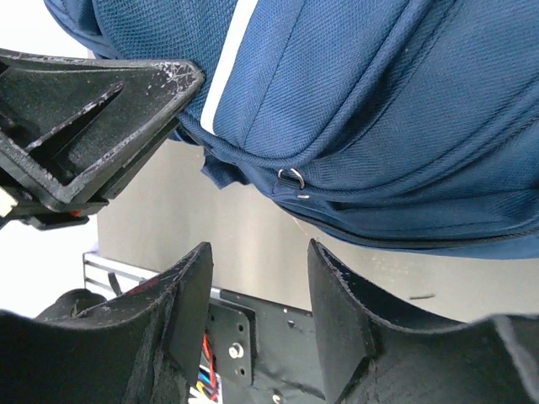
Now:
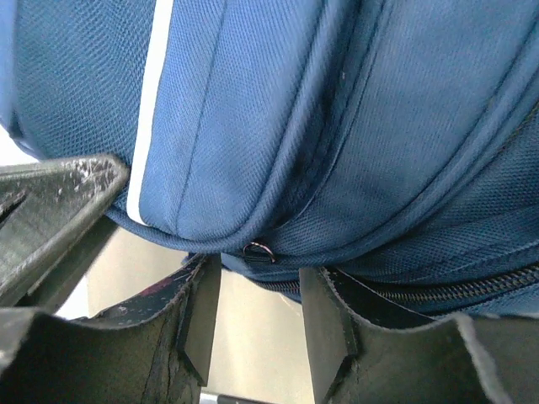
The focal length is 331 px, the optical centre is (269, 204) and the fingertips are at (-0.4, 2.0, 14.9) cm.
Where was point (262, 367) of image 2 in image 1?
[264, 268]
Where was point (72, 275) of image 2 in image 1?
[138, 161]
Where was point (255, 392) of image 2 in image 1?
[255, 287]
